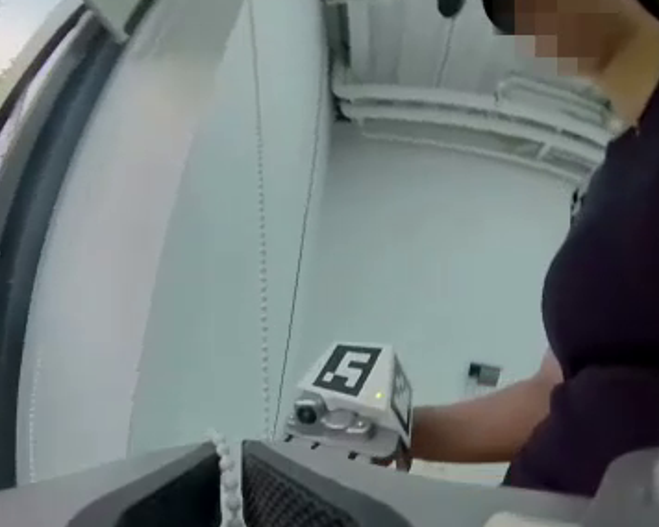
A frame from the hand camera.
Find the distance between pixel (60, 202) and the camera. Answer in a sentence.
Its depth is about 0.28 metres.

Find the distance between pixel (341, 235) and the camera. Answer in a sentence.
Its depth is about 1.87 metres.

Find the distance between pixel (15, 317) and the camera. Answer in a sentence.
Its depth is about 0.21 metres.

